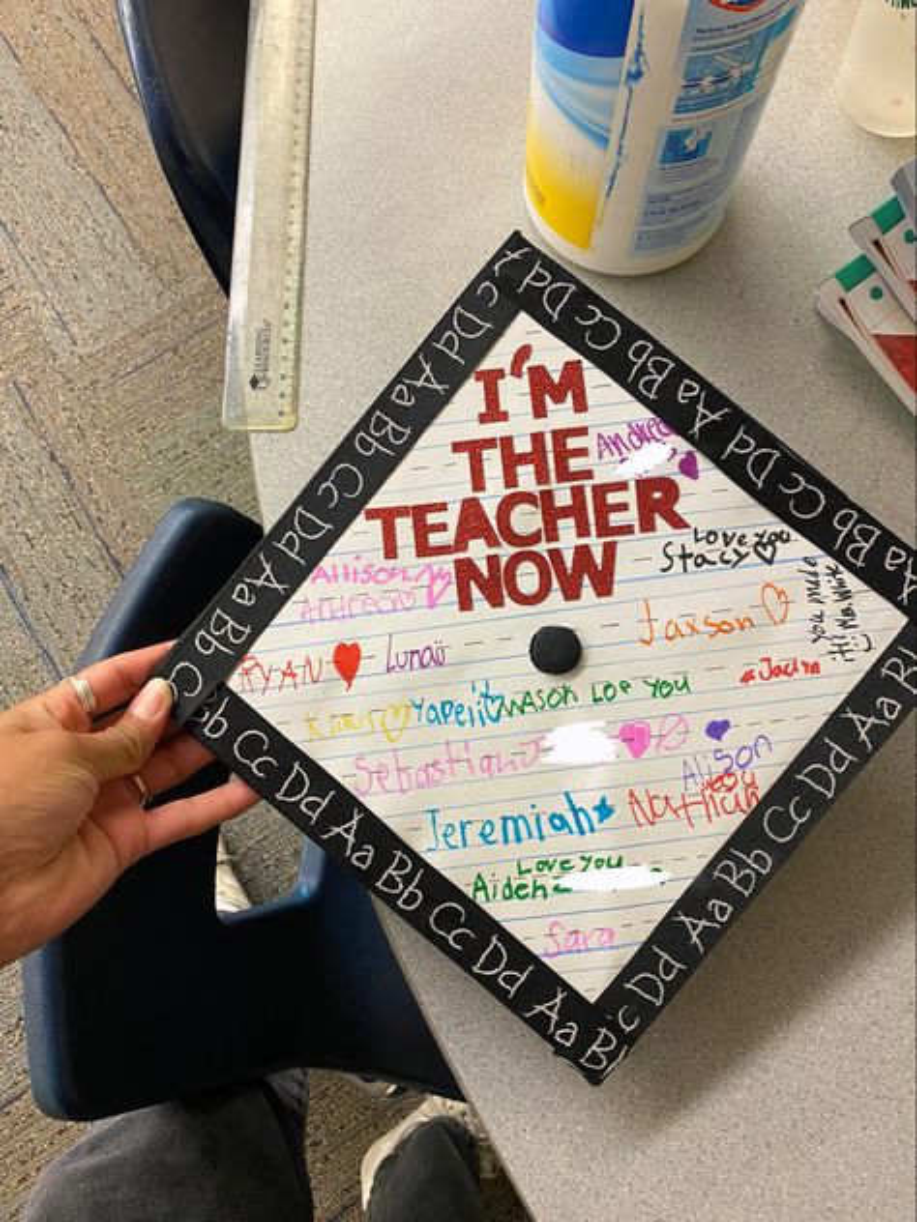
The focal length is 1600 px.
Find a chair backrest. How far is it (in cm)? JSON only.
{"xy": [194, 960], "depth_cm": 77.8}
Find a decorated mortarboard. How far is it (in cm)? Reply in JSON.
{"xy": [558, 658], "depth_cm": 66.5}
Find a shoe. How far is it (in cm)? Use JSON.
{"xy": [418, 1120], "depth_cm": 109.6}
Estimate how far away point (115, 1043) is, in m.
0.713
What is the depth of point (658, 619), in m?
0.672
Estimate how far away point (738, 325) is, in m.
0.720
